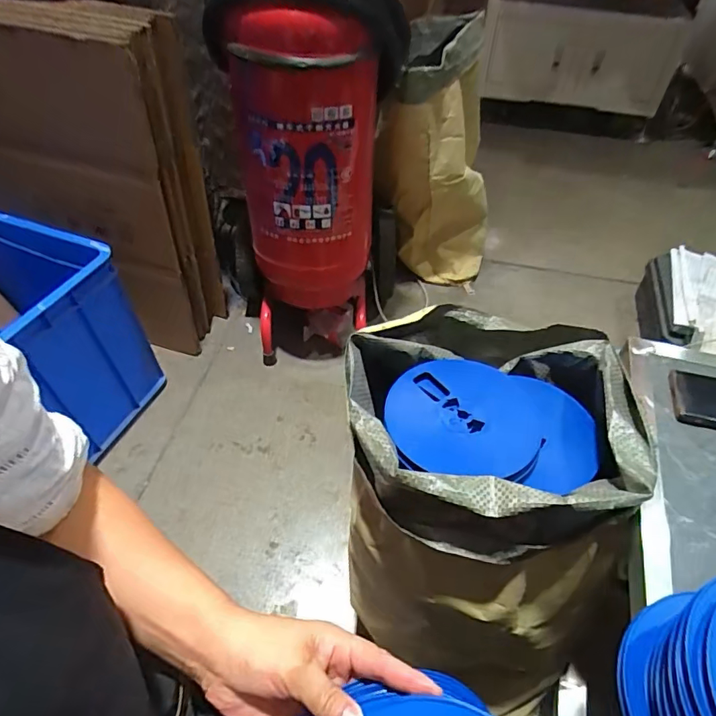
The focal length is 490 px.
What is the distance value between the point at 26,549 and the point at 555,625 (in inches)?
20.53

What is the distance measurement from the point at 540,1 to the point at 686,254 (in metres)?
1.039

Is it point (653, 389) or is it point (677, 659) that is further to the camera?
point (653, 389)

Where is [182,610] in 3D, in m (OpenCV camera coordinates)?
(-0.120, 0.175, 0.339)

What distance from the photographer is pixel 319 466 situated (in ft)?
3.274

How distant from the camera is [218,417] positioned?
1060 millimetres

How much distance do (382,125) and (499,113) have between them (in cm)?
101.6

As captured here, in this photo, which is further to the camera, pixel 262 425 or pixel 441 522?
pixel 262 425

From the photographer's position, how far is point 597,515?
43.1cm

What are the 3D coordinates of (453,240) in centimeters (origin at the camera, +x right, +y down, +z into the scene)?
(25.8, -30.7, 131.8)

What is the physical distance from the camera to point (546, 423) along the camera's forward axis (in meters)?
0.564

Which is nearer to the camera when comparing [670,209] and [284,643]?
[284,643]

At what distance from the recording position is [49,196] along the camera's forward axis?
1031 millimetres

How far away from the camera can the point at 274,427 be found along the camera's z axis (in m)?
1.056

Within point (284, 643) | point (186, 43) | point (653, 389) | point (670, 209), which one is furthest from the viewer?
point (670, 209)

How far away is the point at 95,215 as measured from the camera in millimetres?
1026

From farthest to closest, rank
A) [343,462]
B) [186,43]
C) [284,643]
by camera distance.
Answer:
1. [186,43]
2. [343,462]
3. [284,643]

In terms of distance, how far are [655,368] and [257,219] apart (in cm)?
74.0

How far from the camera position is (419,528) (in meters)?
0.475

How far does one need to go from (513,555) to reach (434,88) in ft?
3.070

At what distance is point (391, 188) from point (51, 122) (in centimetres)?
65.8

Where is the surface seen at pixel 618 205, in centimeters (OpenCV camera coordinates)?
(86.3, -50.0, 160.8)

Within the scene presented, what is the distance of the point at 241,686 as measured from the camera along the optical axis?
31.1 cm
